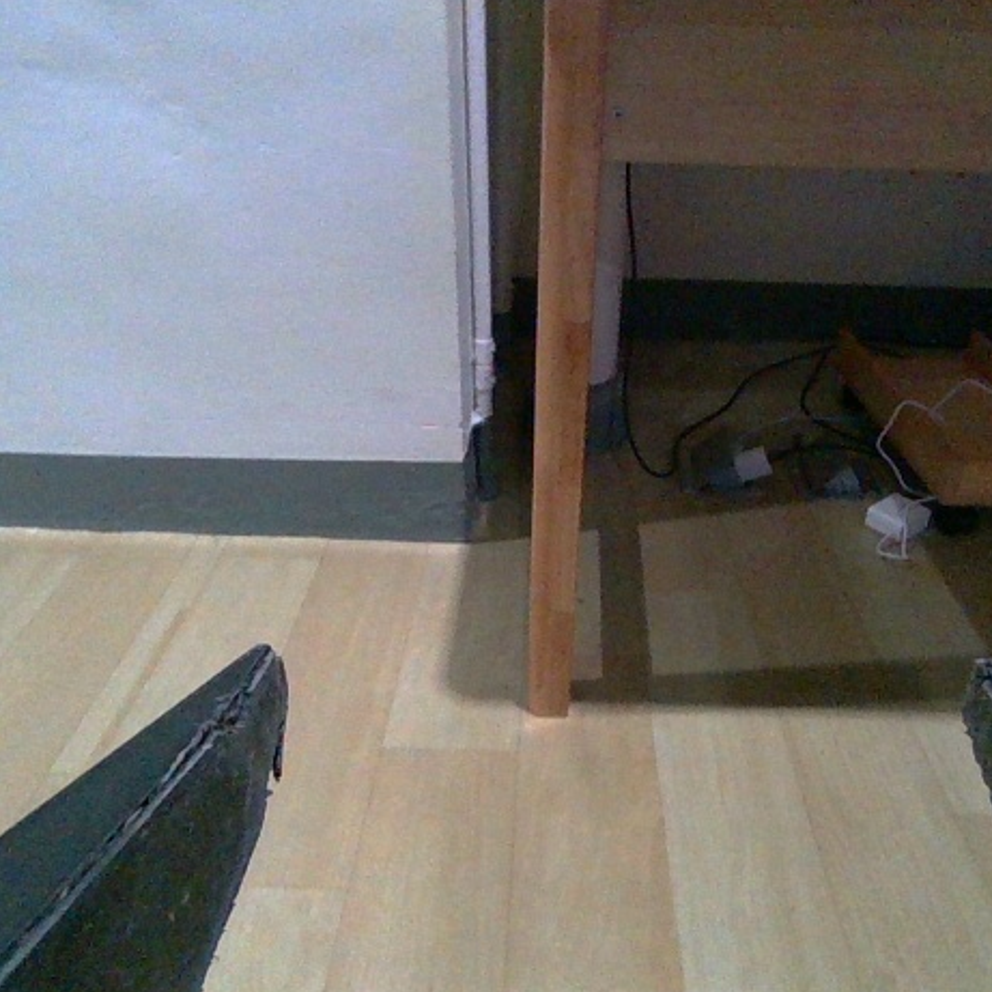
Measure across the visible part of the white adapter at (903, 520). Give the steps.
Real size ≈ 6.8 cm
Edge pixels: (872, 505), (924, 531)
Size in the image = √((924 − 872)² + (531 − 505)²) = 58 px
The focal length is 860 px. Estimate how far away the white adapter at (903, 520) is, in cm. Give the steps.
Depth = focal length × real size ÷ size in the image = 860 × 6.8 ÷ 58 = 100.8 cm
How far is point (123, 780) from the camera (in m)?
0.07
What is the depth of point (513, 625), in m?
0.92
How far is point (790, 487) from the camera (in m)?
1.16
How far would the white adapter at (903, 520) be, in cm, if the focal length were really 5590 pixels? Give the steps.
Depth = focal length × real size ÷ size in the image = 5590 × 6.8 ÷ 58 = 655.4 cm
